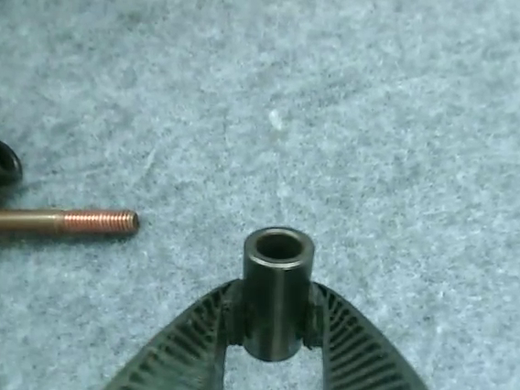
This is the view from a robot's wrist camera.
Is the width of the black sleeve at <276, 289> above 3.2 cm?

Nope.

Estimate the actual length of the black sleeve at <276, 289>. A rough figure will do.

Looks like 4 cm.

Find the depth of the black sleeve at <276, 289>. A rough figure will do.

Maybe 10 cm.

